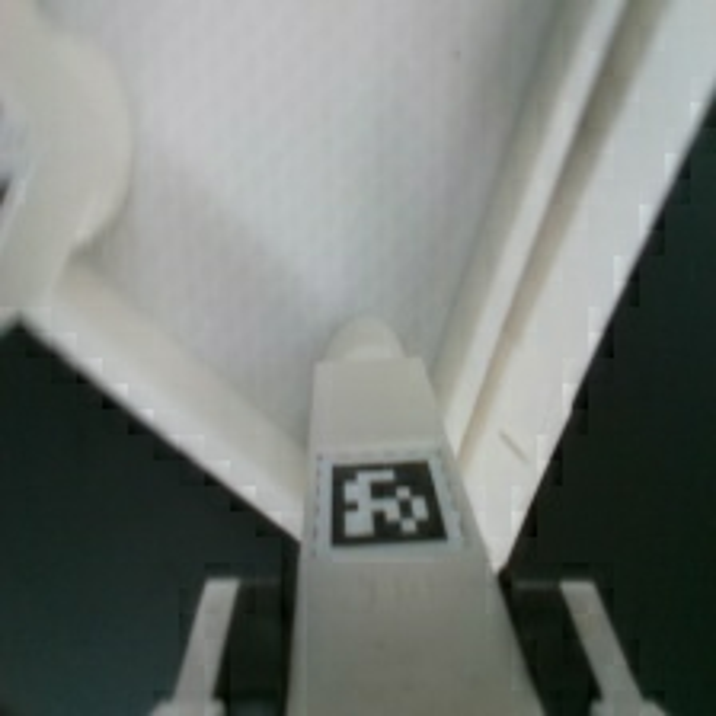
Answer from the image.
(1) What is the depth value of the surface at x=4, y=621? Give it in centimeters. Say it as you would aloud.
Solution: eighteen centimetres
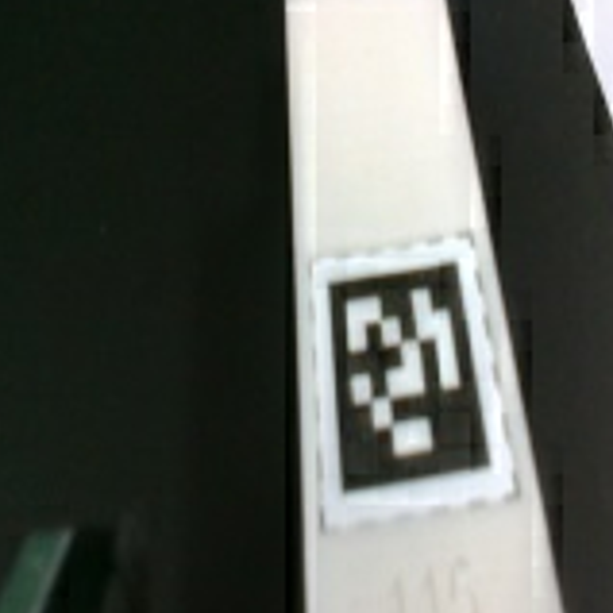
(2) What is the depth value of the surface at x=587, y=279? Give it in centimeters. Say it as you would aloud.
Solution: thirteen centimetres
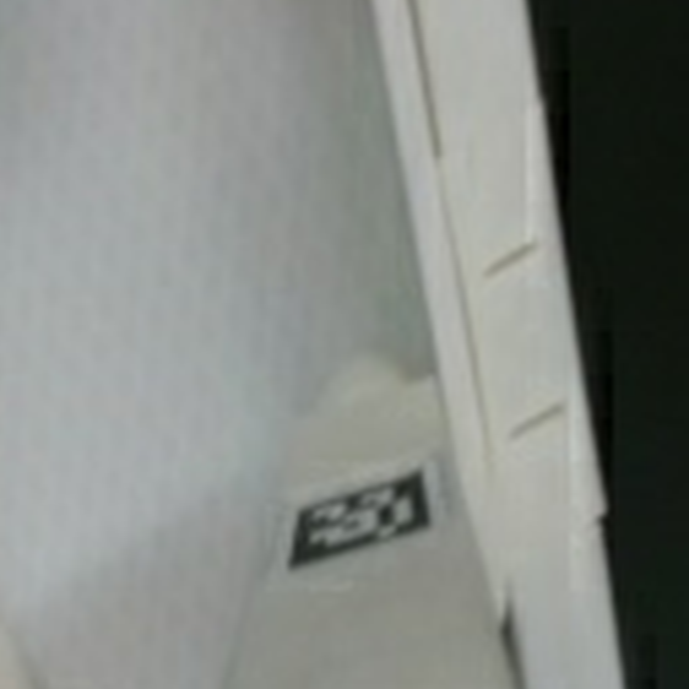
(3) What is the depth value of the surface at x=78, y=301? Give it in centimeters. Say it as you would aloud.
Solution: twenty centimetres
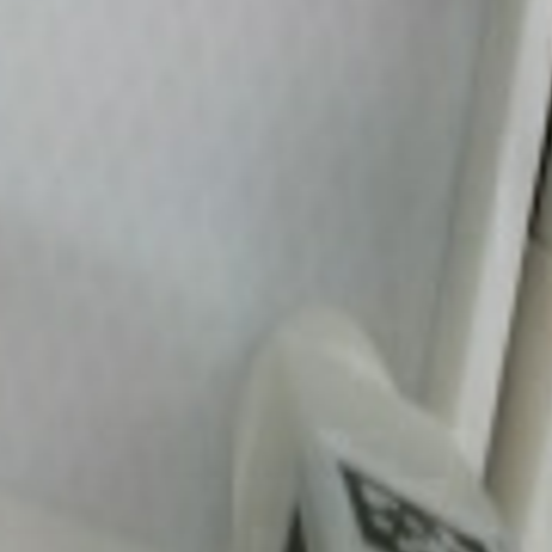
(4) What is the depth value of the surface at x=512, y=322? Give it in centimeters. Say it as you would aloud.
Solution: sixteen centimetres
